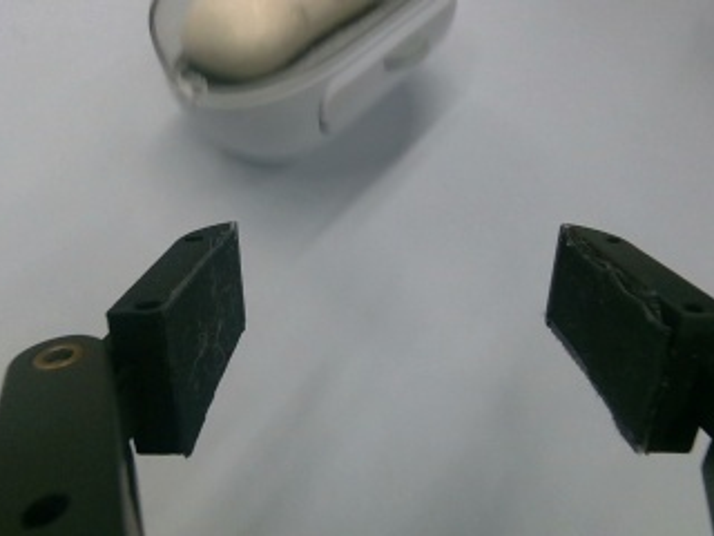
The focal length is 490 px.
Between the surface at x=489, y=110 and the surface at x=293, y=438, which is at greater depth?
surface at x=489, y=110
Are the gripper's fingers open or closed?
They are open, with nothing held between them.
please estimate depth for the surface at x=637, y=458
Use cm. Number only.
18.3
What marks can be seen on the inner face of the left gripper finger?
Thin, light scratches
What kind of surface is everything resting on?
It is a plain, pale surface that looks white or light grey.
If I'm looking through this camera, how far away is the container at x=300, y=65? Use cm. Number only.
16.3
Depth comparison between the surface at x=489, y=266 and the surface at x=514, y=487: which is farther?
surface at x=489, y=266
